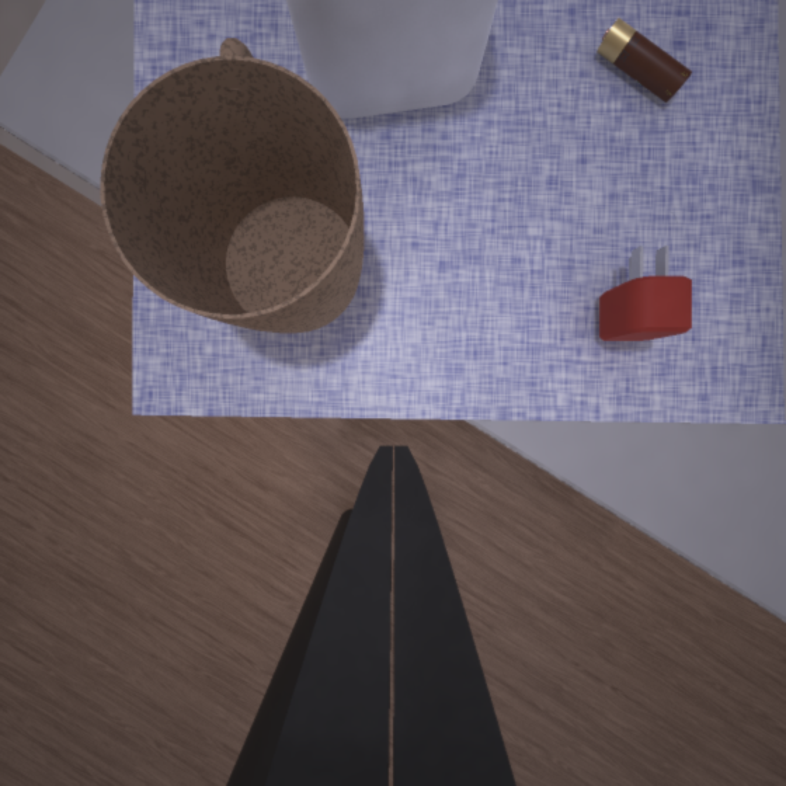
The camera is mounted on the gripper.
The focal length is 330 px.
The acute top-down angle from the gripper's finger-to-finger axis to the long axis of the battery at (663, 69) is 36°.
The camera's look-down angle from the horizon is 89°.
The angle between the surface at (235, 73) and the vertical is 1°.
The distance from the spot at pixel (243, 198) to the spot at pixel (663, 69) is 0.237 m.
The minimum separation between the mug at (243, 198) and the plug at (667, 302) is 0.132 m.
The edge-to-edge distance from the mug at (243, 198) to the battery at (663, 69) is 0.169 m.
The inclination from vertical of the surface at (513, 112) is 90°.
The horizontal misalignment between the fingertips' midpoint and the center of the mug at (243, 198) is 0.117 m.
